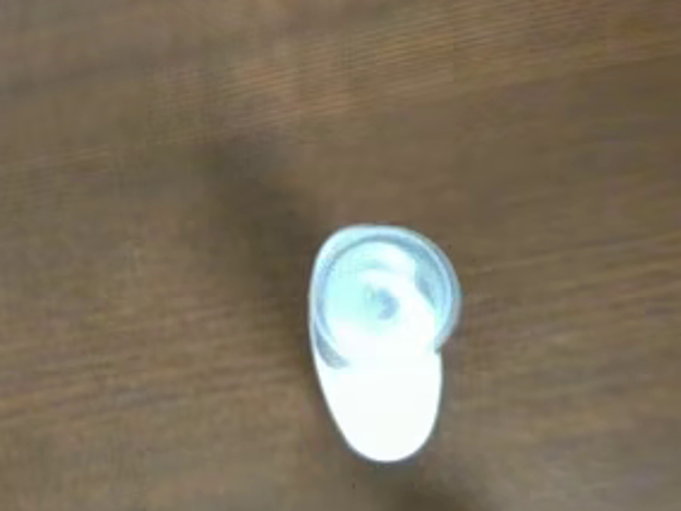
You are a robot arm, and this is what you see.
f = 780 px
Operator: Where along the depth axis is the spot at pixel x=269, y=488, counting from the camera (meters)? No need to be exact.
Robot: Close to 0.28 m.
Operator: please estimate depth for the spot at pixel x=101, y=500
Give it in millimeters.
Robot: The depth is 283 mm.
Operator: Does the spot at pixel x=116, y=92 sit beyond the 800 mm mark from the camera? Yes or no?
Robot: no
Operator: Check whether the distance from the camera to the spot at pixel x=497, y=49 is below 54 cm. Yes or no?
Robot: yes
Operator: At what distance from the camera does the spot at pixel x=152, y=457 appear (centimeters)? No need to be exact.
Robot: Around 29 cm.
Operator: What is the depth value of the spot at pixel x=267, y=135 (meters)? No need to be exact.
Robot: Depth: 0.32 m.
